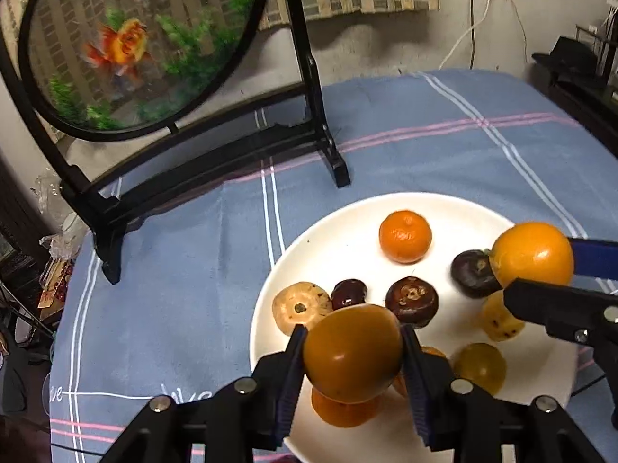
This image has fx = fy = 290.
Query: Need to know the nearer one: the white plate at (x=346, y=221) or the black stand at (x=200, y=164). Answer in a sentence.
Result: Of the white plate at (x=346, y=221) and the black stand at (x=200, y=164), the shallower in depth is the white plate.
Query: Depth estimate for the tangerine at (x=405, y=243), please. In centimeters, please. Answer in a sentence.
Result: The distance from the camera to the tangerine at (x=405, y=243) is 23.3 centimeters.
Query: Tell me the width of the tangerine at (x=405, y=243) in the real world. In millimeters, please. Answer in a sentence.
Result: The true width of the tangerine at (x=405, y=243) is 45 millimeters.
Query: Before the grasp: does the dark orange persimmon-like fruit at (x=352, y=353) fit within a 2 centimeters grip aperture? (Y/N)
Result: N
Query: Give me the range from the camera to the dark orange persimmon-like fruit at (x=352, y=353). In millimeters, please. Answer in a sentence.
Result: The z-distance from the camera to the dark orange persimmon-like fruit at (x=352, y=353) is 92 millimeters.
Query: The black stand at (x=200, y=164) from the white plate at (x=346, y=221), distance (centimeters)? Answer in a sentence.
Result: Measured in 3D, the distance from the black stand at (x=200, y=164) to the white plate at (x=346, y=221) is 21.1 centimeters.
